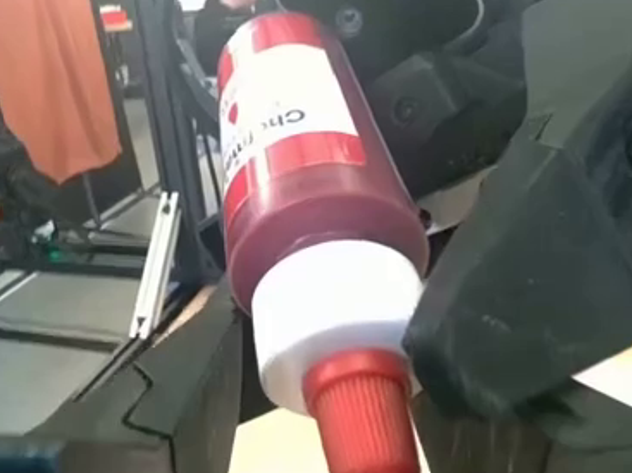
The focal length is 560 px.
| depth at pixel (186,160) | 56.3 cm |
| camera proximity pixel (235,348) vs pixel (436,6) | pixel (235,348) |
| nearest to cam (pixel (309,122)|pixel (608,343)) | pixel (608,343) |
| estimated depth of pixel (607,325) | 7.7 cm |
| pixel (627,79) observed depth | 8.5 cm |
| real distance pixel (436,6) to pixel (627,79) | 6.6 cm |
